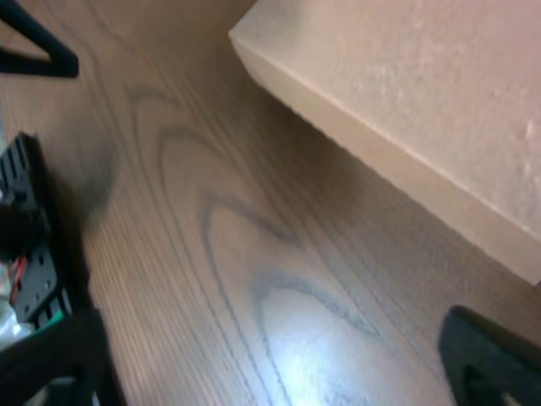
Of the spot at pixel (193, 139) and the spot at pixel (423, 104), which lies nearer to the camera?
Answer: The spot at pixel (423, 104).
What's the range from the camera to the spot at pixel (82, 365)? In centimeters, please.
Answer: 8.6 centimeters.
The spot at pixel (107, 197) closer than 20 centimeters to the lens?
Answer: No.
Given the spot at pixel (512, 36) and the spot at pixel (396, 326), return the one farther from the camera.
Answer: The spot at pixel (396, 326).
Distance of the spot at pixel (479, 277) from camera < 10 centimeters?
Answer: No.
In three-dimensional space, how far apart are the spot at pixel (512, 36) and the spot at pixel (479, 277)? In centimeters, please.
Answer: 13.0 centimeters.
